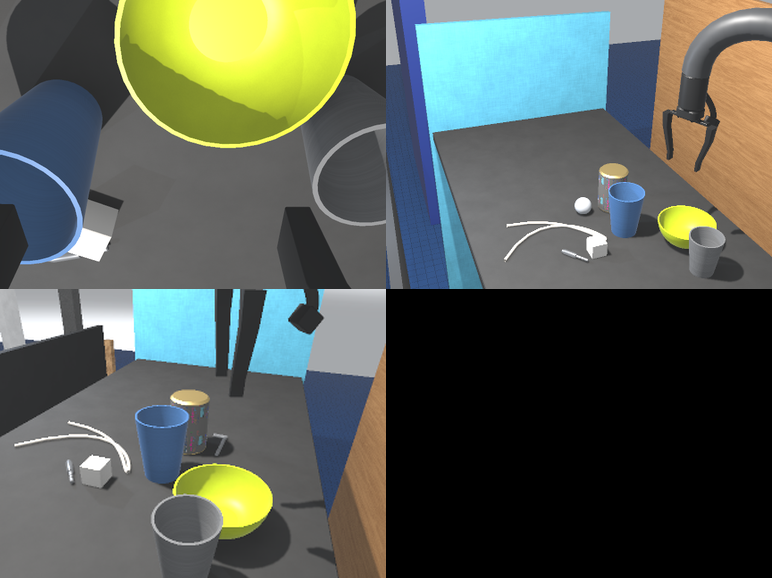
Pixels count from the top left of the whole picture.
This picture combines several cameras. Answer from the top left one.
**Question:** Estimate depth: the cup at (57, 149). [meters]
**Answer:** approx. 0.209 m

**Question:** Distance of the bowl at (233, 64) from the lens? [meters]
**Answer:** approx. 0.271 m

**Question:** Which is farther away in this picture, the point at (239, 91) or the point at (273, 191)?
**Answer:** the point at (273, 191)

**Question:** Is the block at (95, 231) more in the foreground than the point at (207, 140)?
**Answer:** no

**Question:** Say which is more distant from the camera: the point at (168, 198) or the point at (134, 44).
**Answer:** the point at (168, 198)

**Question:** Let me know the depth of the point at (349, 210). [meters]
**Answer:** approx. 0.242 m

